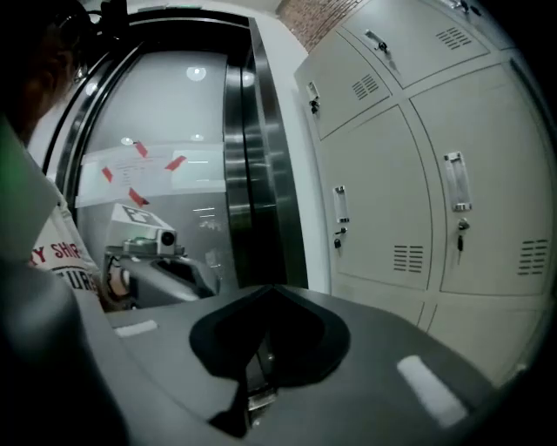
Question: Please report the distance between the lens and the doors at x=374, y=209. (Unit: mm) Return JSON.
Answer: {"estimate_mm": 288}

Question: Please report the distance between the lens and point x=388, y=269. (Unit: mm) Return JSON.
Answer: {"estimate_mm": 261}

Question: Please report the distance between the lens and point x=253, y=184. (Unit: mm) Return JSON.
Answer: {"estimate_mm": 498}

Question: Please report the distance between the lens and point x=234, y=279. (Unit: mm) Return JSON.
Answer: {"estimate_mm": 500}

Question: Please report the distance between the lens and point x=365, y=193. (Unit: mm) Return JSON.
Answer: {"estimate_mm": 304}

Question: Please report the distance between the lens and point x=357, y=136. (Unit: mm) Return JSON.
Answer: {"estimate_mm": 294}

